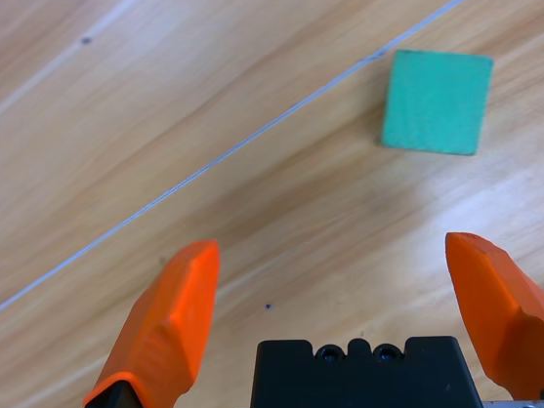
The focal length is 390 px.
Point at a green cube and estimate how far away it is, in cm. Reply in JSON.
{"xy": [438, 102], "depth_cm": 16.0}
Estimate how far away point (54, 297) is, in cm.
25.5
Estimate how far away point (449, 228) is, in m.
0.210
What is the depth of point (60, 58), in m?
0.221
